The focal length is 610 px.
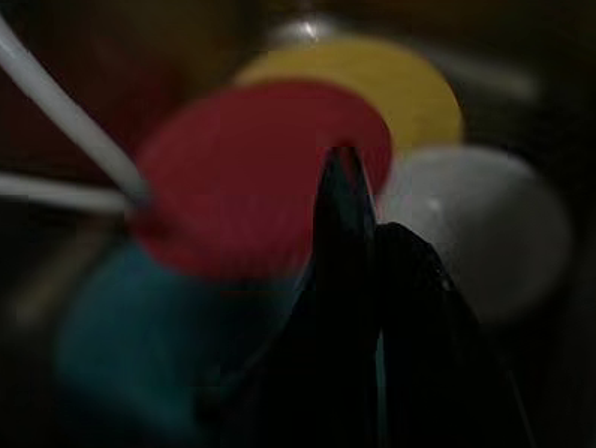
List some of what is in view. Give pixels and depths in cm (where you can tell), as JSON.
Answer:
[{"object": "yellow round plate", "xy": [376, 81], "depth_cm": 54.0}, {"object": "white round plate", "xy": [479, 224], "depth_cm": 42.2}, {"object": "teal round plate", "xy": [144, 336], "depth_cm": 42.2}, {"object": "red round plate", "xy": [258, 176]}]

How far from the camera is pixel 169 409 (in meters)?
0.39

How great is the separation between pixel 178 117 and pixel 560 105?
0.32 metres

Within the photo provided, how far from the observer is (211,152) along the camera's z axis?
48.1 cm

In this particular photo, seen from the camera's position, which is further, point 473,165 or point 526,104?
point 526,104

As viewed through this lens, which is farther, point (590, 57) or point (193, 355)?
point (590, 57)

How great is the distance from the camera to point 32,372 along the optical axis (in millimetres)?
415

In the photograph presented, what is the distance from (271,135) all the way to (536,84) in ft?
0.78

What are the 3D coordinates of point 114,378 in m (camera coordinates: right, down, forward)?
(-0.120, 0.100, 0.409)

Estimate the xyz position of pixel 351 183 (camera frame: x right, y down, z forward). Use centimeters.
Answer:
(0.9, -0.7, 10.3)

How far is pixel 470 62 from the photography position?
1.772 feet

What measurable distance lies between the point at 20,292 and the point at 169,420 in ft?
0.45

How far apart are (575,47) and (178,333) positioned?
378 mm

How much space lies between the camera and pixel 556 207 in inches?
16.23

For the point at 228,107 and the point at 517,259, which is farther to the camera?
the point at 228,107

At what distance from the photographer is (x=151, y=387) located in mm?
403

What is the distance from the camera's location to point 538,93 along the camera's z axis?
0.51 meters

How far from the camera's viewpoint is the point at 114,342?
42.3cm
